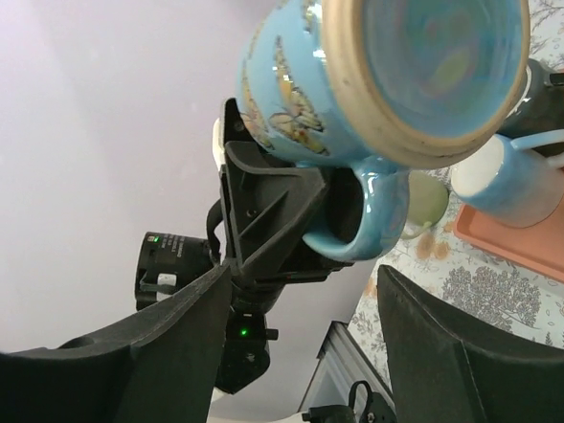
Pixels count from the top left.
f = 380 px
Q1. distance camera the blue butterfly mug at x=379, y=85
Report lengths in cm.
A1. From the viewpoint of this photo, the blue butterfly mug is 10.7 centimeters away.

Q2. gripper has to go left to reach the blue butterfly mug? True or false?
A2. False

